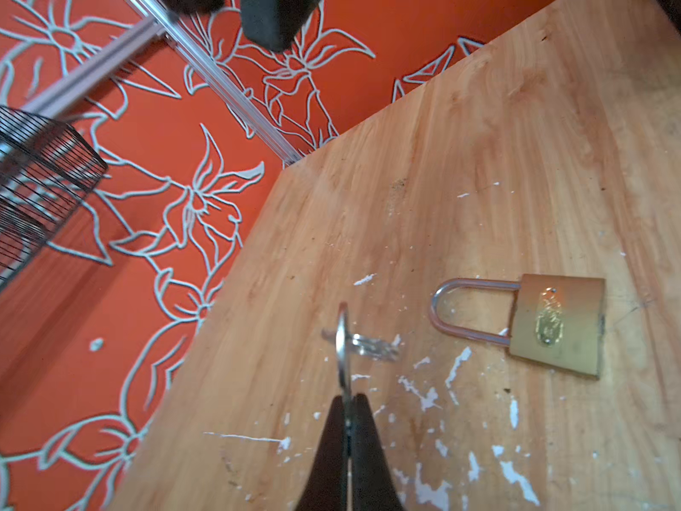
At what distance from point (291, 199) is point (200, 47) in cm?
40.4

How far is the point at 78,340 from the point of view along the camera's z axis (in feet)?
1.605

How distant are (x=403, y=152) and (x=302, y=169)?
0.328 metres

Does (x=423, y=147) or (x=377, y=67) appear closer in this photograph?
(x=423, y=147)

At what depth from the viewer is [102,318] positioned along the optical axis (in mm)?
514

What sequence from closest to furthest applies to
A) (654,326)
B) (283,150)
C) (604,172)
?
(654,326) < (604,172) < (283,150)

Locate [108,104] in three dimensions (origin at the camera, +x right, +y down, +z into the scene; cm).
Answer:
(-44.7, -27.4, 55.5)

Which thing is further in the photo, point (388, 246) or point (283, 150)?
point (283, 150)

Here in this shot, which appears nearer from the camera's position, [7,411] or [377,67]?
[7,411]

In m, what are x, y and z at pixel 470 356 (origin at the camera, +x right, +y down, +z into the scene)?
(0.098, 0.071, 0.216)

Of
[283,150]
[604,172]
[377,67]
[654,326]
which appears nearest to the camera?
[654,326]

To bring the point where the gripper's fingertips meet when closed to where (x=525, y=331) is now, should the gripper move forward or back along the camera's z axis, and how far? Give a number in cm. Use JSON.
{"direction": "forward", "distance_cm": 9.0}

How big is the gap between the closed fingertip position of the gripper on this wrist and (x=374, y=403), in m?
0.172

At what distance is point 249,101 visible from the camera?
0.745 meters

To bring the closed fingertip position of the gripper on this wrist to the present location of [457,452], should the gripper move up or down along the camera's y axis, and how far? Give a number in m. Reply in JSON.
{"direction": "down", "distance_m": 0.074}

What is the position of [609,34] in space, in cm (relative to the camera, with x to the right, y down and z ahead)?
(27.7, -21.2, 27.9)

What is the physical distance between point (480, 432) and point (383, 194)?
0.950ft

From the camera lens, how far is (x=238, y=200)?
0.725 m

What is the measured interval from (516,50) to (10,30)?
788 millimetres

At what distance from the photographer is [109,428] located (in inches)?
19.73

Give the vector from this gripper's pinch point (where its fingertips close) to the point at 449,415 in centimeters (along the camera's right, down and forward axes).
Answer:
(7.6, 5.9, 11.0)

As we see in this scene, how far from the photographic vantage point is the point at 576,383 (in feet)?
0.551

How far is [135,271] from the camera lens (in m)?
0.556

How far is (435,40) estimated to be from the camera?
0.515m

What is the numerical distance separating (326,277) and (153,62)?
62.0cm

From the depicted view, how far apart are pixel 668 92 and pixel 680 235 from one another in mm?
126

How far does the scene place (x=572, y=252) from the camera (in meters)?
0.204
